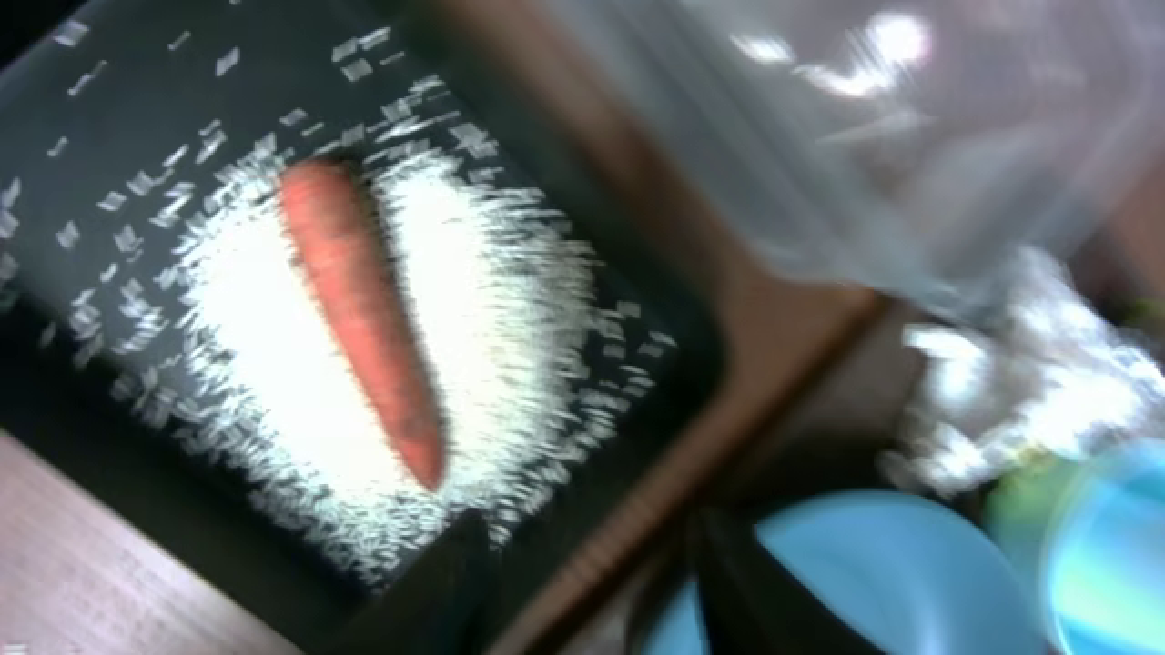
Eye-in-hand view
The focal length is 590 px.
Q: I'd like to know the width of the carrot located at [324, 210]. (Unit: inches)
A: 1.0 inches.
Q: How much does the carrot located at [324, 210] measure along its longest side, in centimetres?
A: 12.9 centimetres.
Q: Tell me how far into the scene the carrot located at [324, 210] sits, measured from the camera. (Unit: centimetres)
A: 20.3 centimetres.
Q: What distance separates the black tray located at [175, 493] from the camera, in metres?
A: 0.207 metres.
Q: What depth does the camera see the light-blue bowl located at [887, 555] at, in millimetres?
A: 287 millimetres.
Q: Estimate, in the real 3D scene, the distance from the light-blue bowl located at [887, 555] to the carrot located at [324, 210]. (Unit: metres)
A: 0.294 metres.
